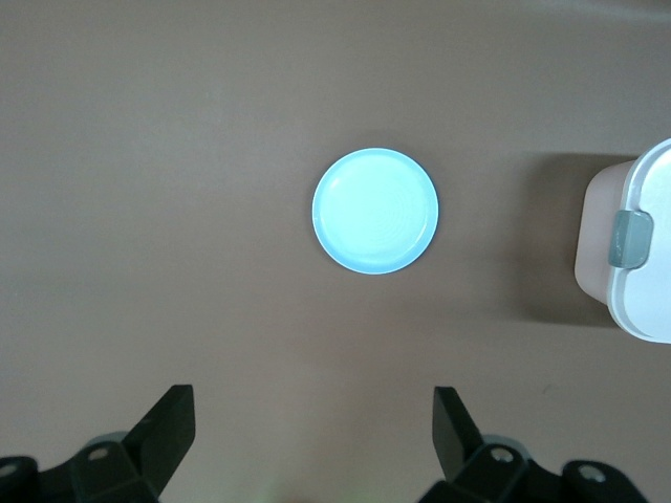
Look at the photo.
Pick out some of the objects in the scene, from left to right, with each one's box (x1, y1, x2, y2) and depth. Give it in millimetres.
light blue round lid: [312, 148, 438, 275], 609 mm
white plastic food container: [575, 139, 671, 344], 457 mm
light blue round lid: [608, 139, 671, 343], 462 mm

